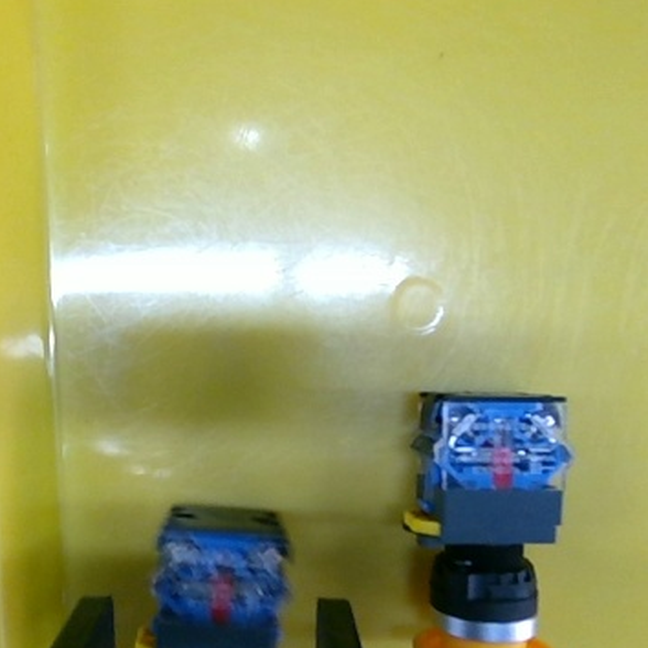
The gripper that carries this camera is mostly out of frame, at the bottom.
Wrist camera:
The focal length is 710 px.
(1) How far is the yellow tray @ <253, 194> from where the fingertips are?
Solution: 12.1 cm
